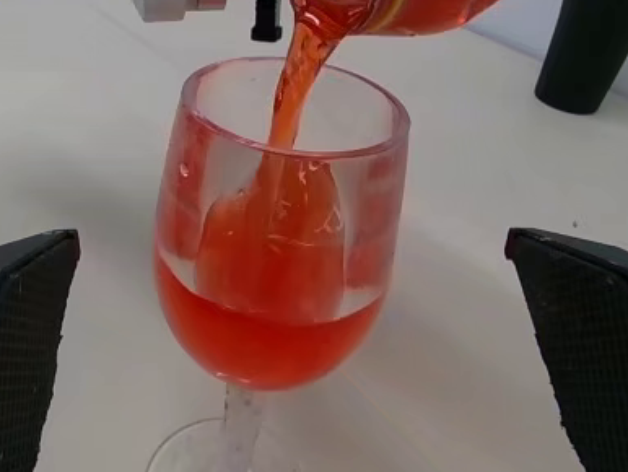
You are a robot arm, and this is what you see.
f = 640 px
Please report the distance between the lens and the point at column 199, row 111. [inches] approx. 6.5 inches
The point at column 329, row 298 to the drink near column 277, row 285, how far (inches)? approx. 0.6 inches
From this vantage point, how far off is the drink near column 277, row 285 (inches)? approx. 6.5 inches
Give an estimate of the distance between the point at column 10, row 257 and the point at column 527, row 114. [inches] approx. 24.1 inches
Need the closer of the point at column 615, row 300 and the point at column 329, row 298 to the camera. the point at column 615, row 300
Tell me the distance between the camera and the point at column 607, row 113. [inches] approx. 26.3 inches
